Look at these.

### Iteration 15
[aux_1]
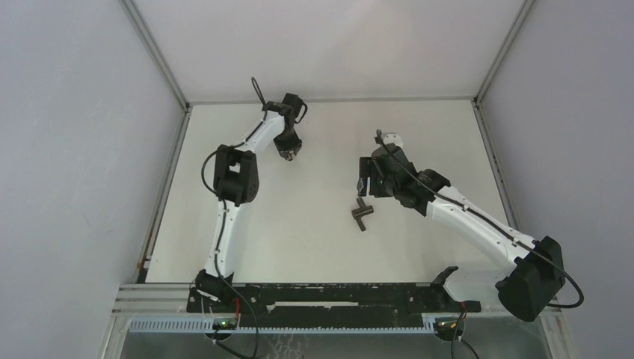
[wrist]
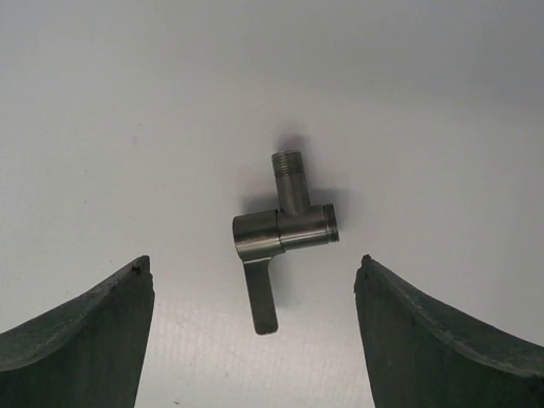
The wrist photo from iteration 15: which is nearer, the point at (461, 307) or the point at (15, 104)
The point at (461, 307)


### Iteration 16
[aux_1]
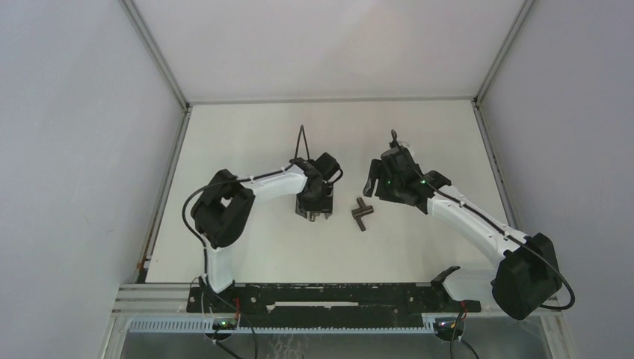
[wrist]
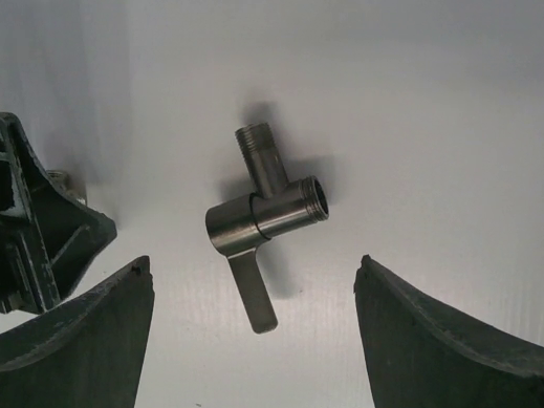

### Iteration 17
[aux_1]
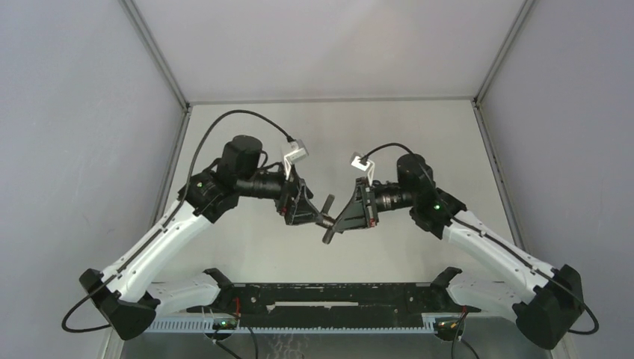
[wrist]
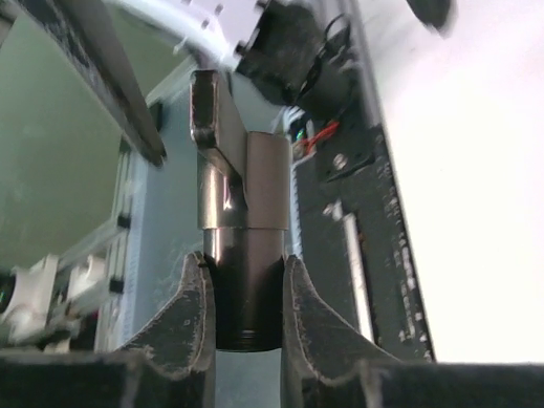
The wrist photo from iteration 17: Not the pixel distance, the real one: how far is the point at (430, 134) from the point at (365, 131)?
7.2 cm

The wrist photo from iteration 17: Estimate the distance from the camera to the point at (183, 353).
7.4 cm

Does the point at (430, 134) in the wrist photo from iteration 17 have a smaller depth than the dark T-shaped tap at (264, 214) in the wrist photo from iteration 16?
No

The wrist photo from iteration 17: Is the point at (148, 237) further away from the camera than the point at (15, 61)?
No

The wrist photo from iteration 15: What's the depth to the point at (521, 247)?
28.1 cm

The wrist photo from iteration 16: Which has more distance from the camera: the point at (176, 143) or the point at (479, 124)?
The point at (176, 143)

